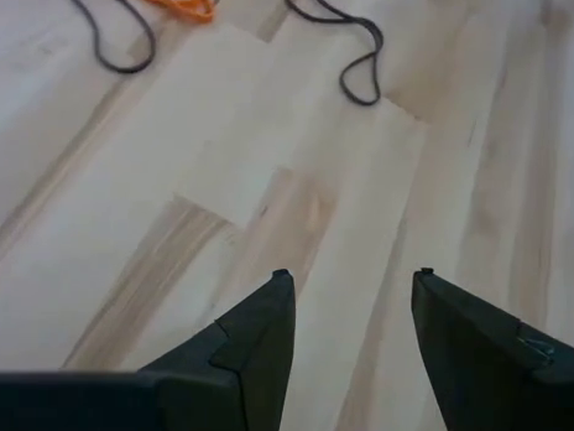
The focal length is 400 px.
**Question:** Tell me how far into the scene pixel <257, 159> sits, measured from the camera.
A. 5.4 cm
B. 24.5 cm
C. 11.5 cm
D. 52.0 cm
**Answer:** B.

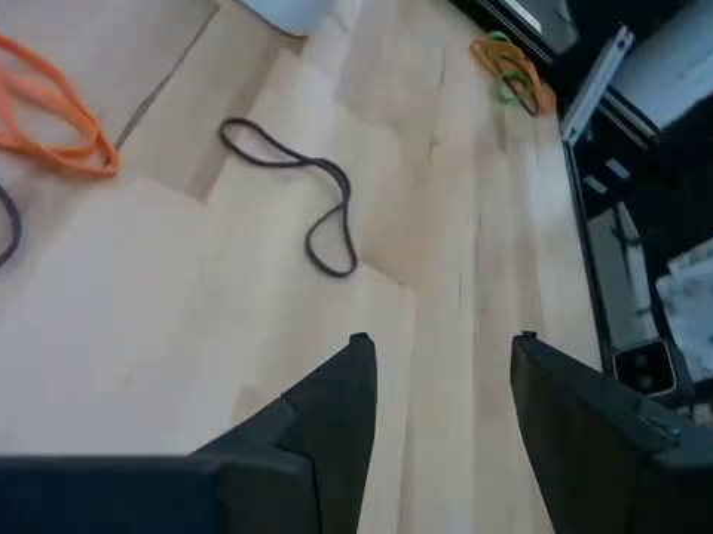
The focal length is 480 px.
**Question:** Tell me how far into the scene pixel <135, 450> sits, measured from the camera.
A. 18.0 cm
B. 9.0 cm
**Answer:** A.

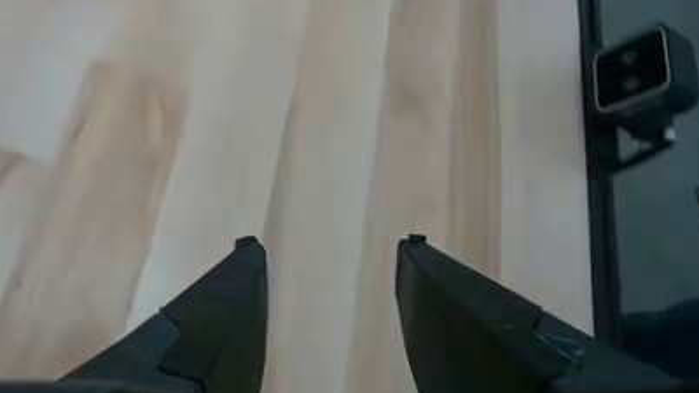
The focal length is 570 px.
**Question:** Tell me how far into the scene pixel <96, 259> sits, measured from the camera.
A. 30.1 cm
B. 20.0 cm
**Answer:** B.

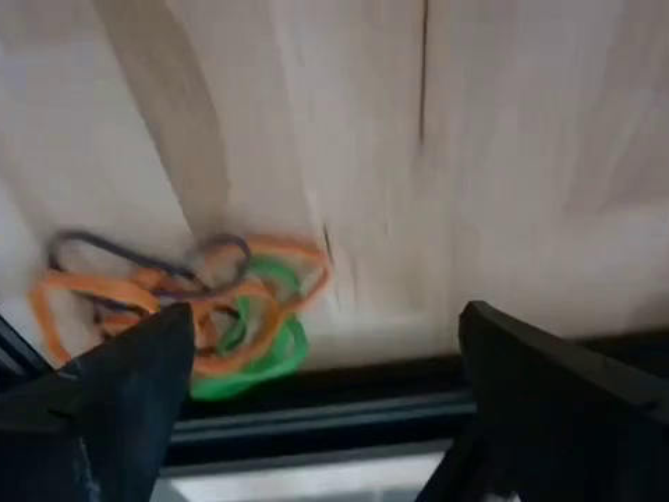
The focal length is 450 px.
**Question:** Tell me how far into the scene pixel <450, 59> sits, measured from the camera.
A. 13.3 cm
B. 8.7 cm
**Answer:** A.

